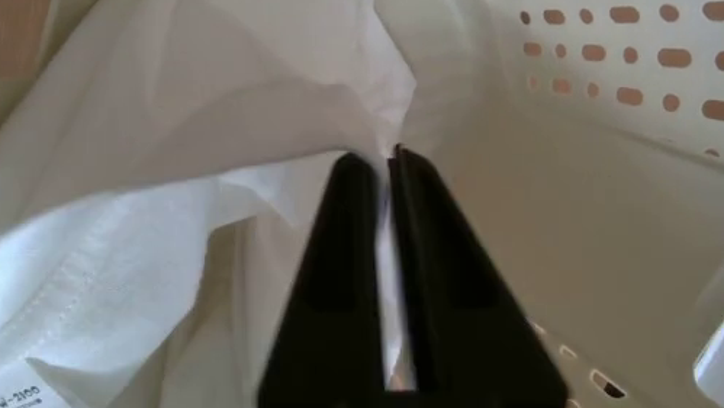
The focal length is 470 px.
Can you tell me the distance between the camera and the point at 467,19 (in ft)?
1.566

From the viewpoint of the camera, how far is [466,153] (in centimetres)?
48.3

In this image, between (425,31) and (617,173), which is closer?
(617,173)

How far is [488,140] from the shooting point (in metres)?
0.476

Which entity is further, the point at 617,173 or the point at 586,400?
the point at 617,173

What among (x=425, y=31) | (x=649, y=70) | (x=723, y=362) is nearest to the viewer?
(x=723, y=362)

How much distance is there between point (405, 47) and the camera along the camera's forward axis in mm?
465

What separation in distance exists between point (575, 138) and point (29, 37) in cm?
47.7

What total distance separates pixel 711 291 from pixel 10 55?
55.9 cm

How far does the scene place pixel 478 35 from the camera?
484 millimetres

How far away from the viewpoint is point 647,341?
0.317 metres

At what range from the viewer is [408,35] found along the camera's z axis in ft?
1.516

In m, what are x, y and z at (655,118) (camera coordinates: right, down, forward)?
(0.227, -0.067, 0.368)

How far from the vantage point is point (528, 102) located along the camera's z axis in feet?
1.515

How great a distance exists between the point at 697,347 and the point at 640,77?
20.3 cm

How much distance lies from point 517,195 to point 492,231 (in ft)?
0.139

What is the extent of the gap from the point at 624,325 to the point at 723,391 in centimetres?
6.1

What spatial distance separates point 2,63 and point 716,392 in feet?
1.864

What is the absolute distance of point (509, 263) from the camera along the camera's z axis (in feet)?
1.297

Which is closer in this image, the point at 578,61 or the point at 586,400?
the point at 586,400

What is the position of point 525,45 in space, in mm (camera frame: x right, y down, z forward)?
(159, -154, 456)

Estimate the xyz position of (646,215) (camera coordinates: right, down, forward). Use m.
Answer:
(0.211, 0.008, 0.357)

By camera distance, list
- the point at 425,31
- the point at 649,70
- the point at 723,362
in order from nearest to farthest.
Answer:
1. the point at 723,362
2. the point at 649,70
3. the point at 425,31
